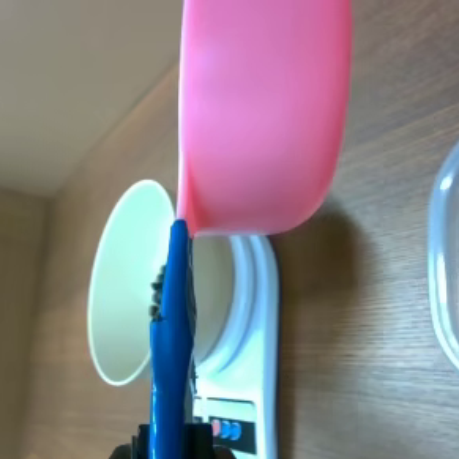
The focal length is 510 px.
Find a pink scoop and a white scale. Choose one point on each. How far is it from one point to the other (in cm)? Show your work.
Pink scoop: pixel (264, 97), depth ≈ 11.4 cm
White scale: pixel (235, 371), depth ≈ 40.0 cm
Offset across the image ≈ 11.4 cm
Depth offset = 40.0 − 11.4 = 28.6 cm
Total distance = √(offset across the image² + depth offset²) = √(11.4² + 28.6²) = 30.8 cm
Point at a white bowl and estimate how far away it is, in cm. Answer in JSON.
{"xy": [130, 259], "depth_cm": 49.2}
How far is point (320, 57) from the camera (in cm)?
11.1
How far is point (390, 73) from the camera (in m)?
0.338
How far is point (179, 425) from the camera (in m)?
0.079
